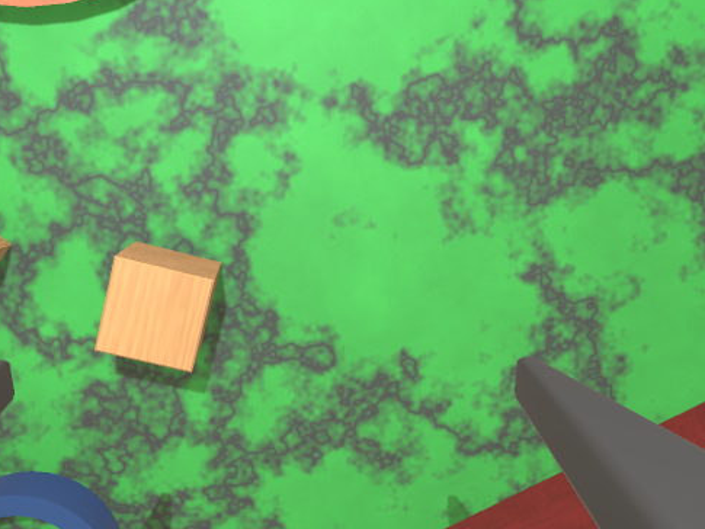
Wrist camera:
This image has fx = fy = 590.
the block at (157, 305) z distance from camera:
26.8 cm
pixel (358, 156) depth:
31.5 cm
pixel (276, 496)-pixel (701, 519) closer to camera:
pixel (701, 519)
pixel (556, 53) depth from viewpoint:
32.0 cm
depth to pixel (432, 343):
34.1 cm
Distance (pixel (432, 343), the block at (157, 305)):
15.5 cm
